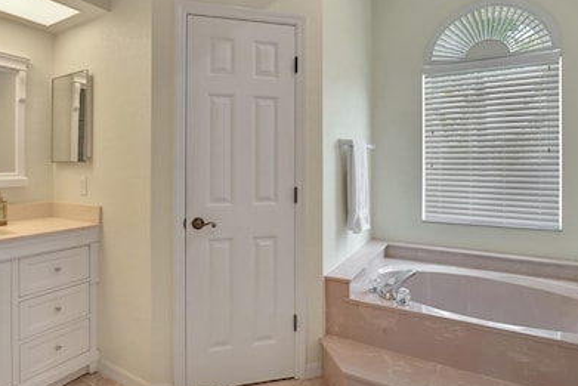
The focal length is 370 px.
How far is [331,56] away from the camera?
2309 millimetres

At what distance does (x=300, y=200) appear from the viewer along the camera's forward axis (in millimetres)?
2158

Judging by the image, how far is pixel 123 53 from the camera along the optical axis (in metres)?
1.98

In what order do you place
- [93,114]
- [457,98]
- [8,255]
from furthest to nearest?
[457,98], [93,114], [8,255]

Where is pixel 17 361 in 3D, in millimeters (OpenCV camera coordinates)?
(-1359, 831, 1847)

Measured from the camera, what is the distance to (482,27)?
9.36ft

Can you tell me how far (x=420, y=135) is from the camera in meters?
3.12

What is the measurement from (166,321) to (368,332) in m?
1.13

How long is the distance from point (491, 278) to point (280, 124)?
1811 mm

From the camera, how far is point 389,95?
3.17 meters

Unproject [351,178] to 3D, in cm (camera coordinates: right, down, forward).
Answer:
(41, -11, 253)

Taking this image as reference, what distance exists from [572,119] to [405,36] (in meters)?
1.34

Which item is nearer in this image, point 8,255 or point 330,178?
point 8,255

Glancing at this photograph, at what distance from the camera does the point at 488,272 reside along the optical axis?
9.10 ft

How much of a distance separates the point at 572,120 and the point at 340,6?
1818mm

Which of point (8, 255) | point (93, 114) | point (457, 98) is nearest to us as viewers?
point (8, 255)

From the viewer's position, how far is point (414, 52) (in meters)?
3.06

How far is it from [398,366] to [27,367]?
189 centimetres

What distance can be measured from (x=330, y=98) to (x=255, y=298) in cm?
128

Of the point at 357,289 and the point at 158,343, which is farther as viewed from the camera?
the point at 357,289

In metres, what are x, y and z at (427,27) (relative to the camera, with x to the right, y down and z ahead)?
(1.13, -1.37, 3.00)

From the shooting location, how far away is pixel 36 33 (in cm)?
227

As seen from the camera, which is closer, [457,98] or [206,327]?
[206,327]
